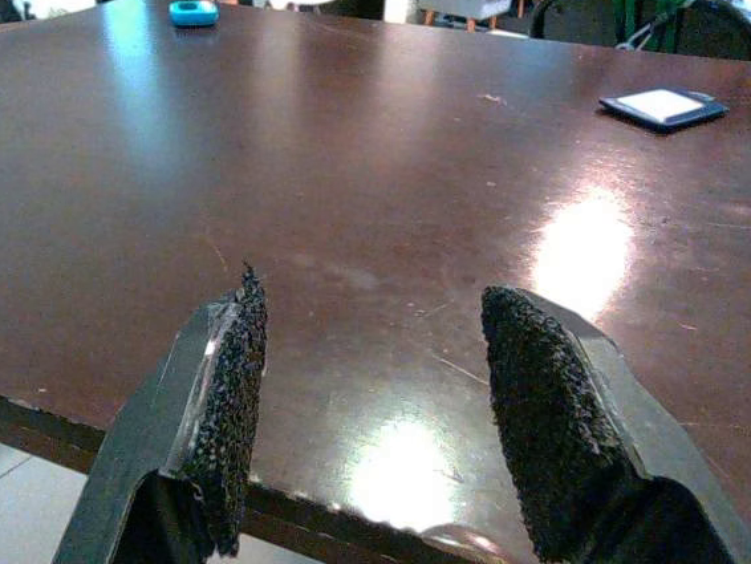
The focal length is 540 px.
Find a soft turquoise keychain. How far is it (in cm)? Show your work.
Position in the image: (186, 12)
Opposite edges: (170, 13), (218, 13)
Apparent size = 218 - 170 = 48 px
Physical size ≈ 5.9 cm
Depth = focal length × physical size / apparent size = 540 × 5.9 / 48 = 66.4 cm
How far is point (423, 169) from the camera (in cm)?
36.2
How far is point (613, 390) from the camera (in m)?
0.075
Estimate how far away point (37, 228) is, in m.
0.286
